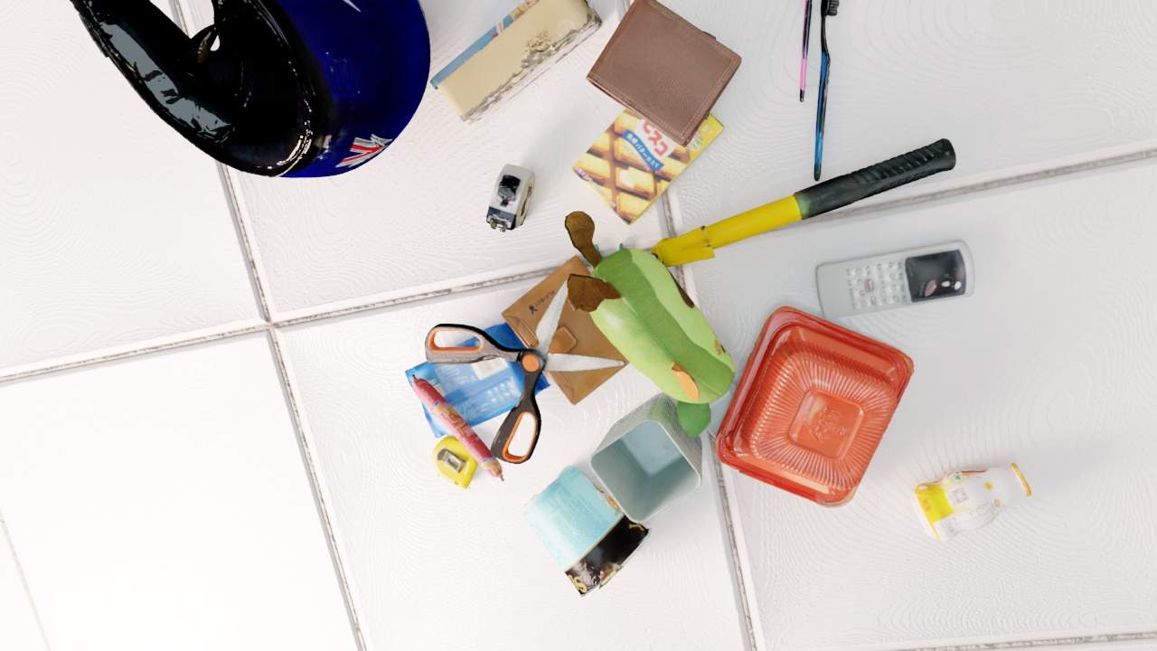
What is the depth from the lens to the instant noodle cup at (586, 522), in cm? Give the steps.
Opposite edges: (541, 491), (620, 570)
Physical size parallel to the image plane: about 12.5 cm
Size in pixels = sqrt((620 - 541)^2 + (570 - 491)^2) = 112 px
Focal length: about 830 px
Distance = focal length * physical size / size in pixels = 830 * 12.5 / 112 = 92.6 cm
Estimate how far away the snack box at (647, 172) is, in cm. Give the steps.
Opposite edges: (712, 114), (615, 213)
Physical size parallel to the image plane: about 14.3 cm
Size in pixels = sqrt((712 - 615)^2 + (213 - 114)^2) = 139 px
Distance = focal length * physical size / size in pixels = 830 * 14.3 / 139 = 85.4 cm
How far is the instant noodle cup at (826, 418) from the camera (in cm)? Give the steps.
Opposite edges: (847, 329), (779, 488)
Physical size parallel to the image plane: about 17.8 cm
Size in pixels = sqrt((847 - 779)^2 + (488 - 329)^2) = 173 px
Distance = focal length * physical size / size in pixels = 830 * 17.8 / 173 = 85.4 cm
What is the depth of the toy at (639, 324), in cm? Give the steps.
Opposite edges: (565, 219), (724, 396)
Physical size parallel to the image plane: about 23.1 cm
Size in pixels = sqrt((724 - 565)^2 + (396 - 219)^2) = 238 px
Distance = focal length * physical size / size in pixels = 830 * 23.1 / 238 = 80.6 cm
